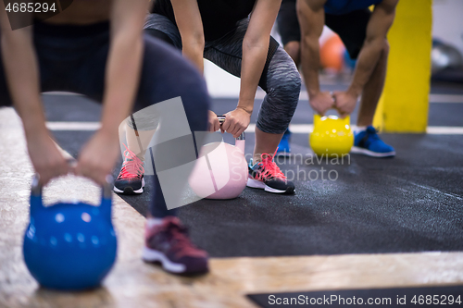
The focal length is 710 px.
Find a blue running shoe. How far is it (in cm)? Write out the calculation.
Position in the image: (371, 144)
Edges: (355, 137), (394, 154)
Apparent size = √((394 − 355)² + (154 − 137)²) = 43 px
Real size ≈ 21.8 cm
Depth = focal length × real size / apparent size = 710 × 21.8 / 43 = 360.0 cm
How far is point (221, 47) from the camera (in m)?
2.640
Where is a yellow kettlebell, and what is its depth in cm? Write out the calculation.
Position in the image: (331, 136)
Edges: (311, 133), (353, 140)
Apparent size = √((353 − 311)² + (140 − 133)²) = 43 px
Real size ≈ 19.7 cm
Depth = focal length × real size / apparent size = 710 × 19.7 / 43 = 325.3 cm
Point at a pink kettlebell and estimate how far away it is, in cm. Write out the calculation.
Position in the image: (220, 169)
Edges: (206, 198), (243, 132)
Apparent size = √((243 − 206)² + (198 − 132)²) = 76 px
Real size ≈ 25.9 cm
Depth = focal length × real size / apparent size = 710 × 25.9 / 76 = 242.0 cm
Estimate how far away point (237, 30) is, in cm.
263.0
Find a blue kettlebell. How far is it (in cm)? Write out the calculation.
Position in the image: (69, 241)
Edges: (37, 175), (73, 289)
Apparent size = √((73 − 37)² + (289 − 175)²) = 120 px
Real size ≈ 28.0 cm
Depth = focal length × real size / apparent size = 710 × 28.0 / 120 = 165.7 cm
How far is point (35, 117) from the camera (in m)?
1.675
